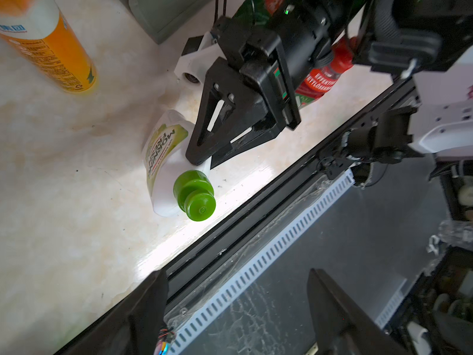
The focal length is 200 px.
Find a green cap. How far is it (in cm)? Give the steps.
Pixel: (195, 196)
Edge pixels: (183, 172), (206, 218)
Size in the image = sqrt((206 - 183)**2 + (218 - 172)**2) = 51 px
True size ~ 4.0 cm
Distance from the camera = focal length * true size / size in the image = 200 * 4.0 / 51 = 15.7 cm
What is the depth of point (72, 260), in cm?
28.5
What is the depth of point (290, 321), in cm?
42.8
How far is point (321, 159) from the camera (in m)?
0.45
